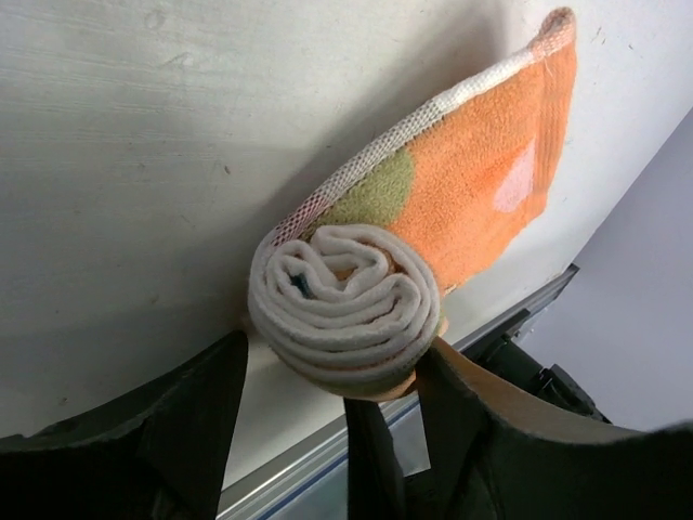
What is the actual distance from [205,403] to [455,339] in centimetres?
33.7

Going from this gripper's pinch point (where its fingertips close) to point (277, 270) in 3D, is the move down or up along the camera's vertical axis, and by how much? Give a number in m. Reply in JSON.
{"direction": "up", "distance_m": 0.023}

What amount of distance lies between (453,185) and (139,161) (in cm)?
9.3

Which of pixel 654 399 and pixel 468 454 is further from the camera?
pixel 654 399

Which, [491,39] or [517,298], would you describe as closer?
[491,39]

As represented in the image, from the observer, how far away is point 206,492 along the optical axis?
0.105 meters

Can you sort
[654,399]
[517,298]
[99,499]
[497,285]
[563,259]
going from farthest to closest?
1. [654,399]
2. [563,259]
3. [517,298]
4. [497,285]
5. [99,499]

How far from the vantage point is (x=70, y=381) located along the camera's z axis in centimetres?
10.8

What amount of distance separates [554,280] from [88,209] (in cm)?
66.7

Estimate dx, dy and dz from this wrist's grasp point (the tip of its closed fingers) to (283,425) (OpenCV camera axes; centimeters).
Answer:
(-3.1, 6.5, 8.5)

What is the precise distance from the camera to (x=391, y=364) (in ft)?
0.382

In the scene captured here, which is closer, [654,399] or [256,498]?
[256,498]

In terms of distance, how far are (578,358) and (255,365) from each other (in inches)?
29.27

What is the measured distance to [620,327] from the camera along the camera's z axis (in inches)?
27.30

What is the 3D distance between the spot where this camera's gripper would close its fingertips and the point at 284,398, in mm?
79

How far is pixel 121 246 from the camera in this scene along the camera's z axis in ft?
0.309

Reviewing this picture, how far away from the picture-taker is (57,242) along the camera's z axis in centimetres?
8.3

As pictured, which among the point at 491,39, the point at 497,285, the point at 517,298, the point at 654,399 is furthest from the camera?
the point at 654,399

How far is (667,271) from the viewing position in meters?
0.632

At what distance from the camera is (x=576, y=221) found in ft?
1.495

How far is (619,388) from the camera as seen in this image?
0.714 m

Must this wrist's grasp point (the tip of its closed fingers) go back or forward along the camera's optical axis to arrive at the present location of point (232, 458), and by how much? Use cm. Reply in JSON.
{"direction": "forward", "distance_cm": 6.5}

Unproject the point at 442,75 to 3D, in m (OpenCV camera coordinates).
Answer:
(0.028, -0.060, 0.135)

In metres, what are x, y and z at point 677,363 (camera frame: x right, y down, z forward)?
(0.505, 0.156, 0.651)

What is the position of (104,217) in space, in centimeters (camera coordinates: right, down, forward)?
(-5.2, -1.0, 8.7)

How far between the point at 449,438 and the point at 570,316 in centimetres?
74.2
